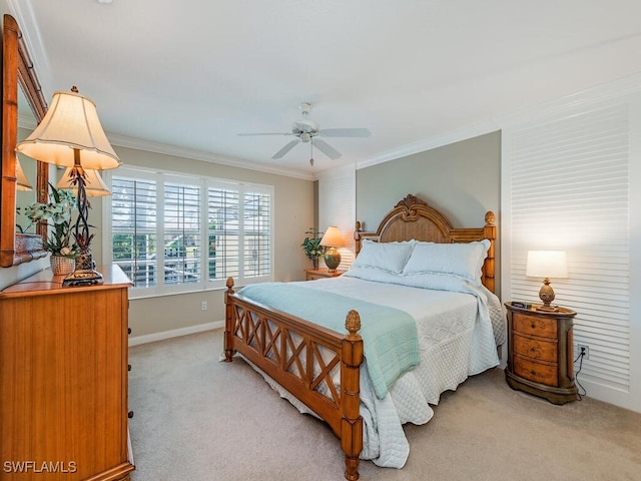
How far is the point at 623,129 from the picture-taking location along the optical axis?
7.97 ft

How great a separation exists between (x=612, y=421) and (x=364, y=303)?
2011 mm

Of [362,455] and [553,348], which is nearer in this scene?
[362,455]

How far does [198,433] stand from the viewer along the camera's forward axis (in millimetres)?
2055

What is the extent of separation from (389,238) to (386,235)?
2.9 inches

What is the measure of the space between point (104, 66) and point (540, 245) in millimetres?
4011

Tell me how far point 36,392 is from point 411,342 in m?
1.99

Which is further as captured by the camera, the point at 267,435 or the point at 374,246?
the point at 374,246

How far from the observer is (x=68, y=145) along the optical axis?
127cm

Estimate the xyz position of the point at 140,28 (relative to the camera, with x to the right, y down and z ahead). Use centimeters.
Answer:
(-110, -130, 182)

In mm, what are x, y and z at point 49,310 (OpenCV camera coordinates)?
(-1205, 310, 1322)

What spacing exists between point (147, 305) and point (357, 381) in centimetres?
328

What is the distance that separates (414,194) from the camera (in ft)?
13.2

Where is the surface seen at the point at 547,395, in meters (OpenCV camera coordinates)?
(1.85, 1.27, 2.43)

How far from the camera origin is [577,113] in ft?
8.71

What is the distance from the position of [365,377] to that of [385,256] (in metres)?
2.08

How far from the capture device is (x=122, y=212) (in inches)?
145

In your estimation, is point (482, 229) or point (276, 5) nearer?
point (276, 5)

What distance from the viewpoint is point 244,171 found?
4.78m

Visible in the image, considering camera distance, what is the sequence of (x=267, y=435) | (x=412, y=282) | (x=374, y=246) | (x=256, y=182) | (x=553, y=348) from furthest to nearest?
(x=256, y=182)
(x=374, y=246)
(x=412, y=282)
(x=553, y=348)
(x=267, y=435)

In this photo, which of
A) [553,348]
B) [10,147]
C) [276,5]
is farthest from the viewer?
[553,348]

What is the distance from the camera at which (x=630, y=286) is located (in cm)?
238

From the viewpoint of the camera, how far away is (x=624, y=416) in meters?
2.27
